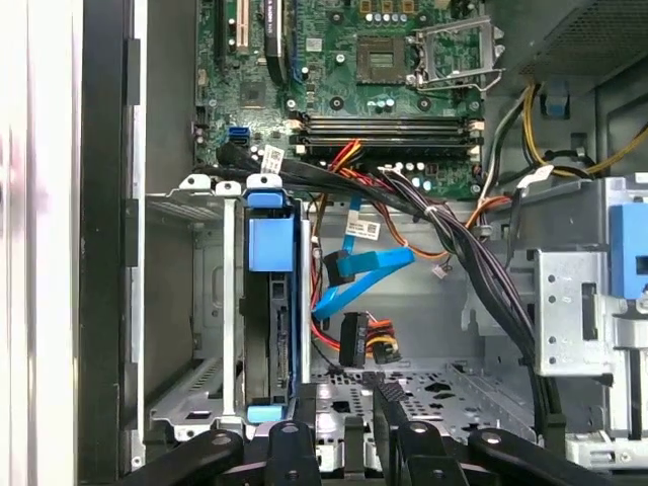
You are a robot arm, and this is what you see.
Is a dark plug in the frame? Reply YES or NO. YES
What is the distance between the surface at <86, 333> and the surface at <647, 267>, measured point to point in cm? Just the number. 26.2
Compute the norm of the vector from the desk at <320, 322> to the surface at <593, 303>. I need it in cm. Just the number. no desk in this image
